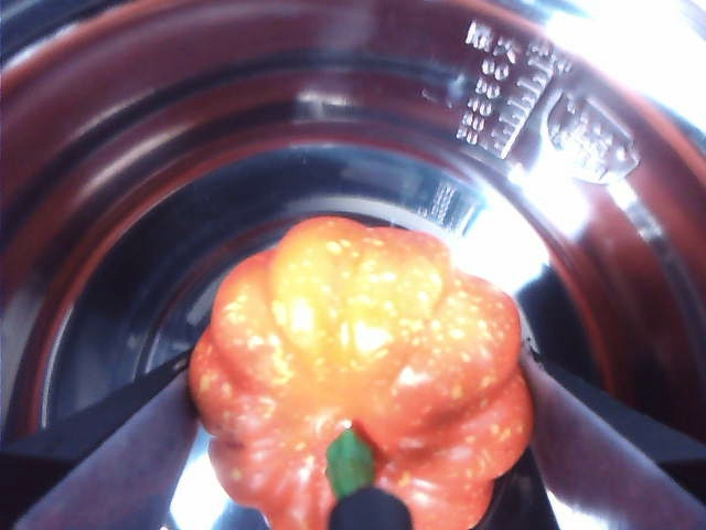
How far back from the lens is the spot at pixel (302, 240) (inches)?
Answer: 4.3 in
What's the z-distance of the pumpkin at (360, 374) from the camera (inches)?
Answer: 3.8 in
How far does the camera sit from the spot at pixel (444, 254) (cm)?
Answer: 11.5 cm
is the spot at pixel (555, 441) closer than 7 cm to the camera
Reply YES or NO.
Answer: NO
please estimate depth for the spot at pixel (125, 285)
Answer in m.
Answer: 0.164 m
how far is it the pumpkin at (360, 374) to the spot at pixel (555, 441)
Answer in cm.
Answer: 5.1 cm
